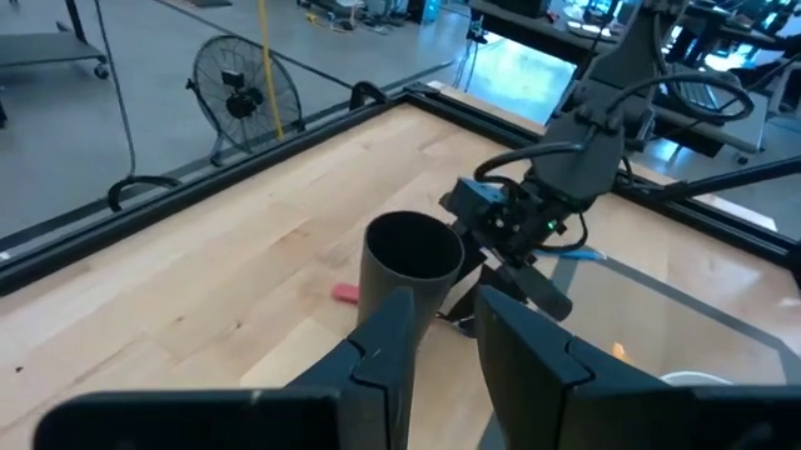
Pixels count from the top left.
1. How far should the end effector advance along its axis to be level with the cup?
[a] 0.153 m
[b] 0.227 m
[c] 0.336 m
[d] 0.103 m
b
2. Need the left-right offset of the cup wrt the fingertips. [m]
0.005 m to the left
